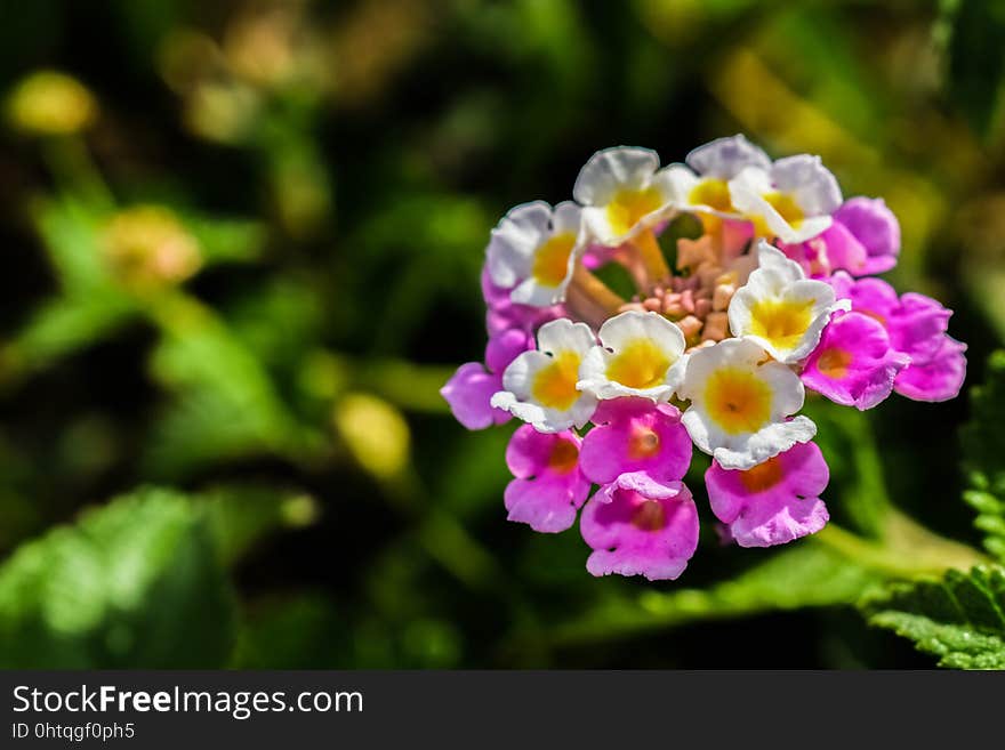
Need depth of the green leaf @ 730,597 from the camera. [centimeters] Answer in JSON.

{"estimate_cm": 11.1}

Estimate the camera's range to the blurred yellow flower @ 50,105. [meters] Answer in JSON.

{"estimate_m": 0.167}

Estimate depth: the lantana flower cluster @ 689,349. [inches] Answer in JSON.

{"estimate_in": 4.0}

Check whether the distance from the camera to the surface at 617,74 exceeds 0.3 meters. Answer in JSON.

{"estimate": false}

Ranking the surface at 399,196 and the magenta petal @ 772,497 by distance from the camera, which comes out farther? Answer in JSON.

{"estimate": "surface at 399,196"}

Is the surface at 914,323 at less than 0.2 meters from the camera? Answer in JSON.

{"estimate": true}

